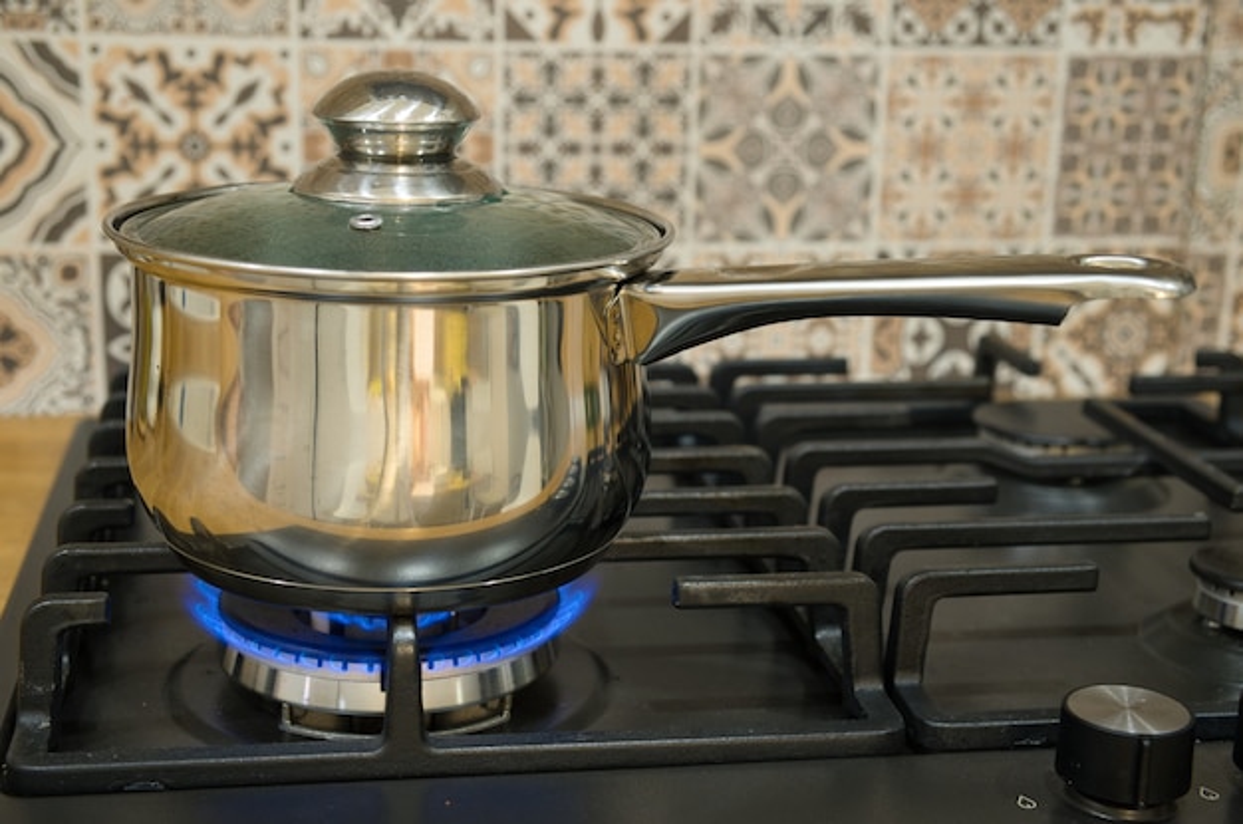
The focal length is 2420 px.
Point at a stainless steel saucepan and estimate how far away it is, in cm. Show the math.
Pixel: (447, 360)
Edge pixels: (130, 400), (1186, 273)
Apparent size = √((1186 − 130)² + (400 − 273)²) = 1064 px
True size ≈ 30.7 cm
Distance from the camera = focal length × true size / apparent size = 2420 × 30.7 / 1064 = 69.8 cm
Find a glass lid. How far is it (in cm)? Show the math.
Pixel: (392, 207)
Edge pixels: (110, 215), (670, 227)
Apparent size = √((670 − 110)² + (227 − 215)²) = 560 px
True size ≈ 16.6 cm
Distance from the camera = focal length × true size / apparent size = 2420 × 16.6 / 560 = 71.7 cm
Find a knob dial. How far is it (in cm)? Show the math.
Pixel: (1126, 747)
Edge pixels: (1061, 725), (1190, 767)
Apparent size = √((1190 − 1061)² + (767 − 725)²) = 136 px
True size ≈ 3.9 cm
Distance from the camera = focal length × true size / apparent size = 2420 × 3.9 / 136 = 69.4 cm
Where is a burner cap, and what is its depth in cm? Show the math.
Pixel: (1043, 425)
Edge pixels: (971, 415), (1116, 437)
Apparent size = √((1116 − 971)² + (437 − 415)²) = 147 px
True size ≈ 6.2 cm
Distance from the camera = focal length × true size / apparent size = 2420 × 6.2 / 147 = 102.1 cm
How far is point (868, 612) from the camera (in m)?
0.761
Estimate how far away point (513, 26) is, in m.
1.049
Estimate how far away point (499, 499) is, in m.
0.697
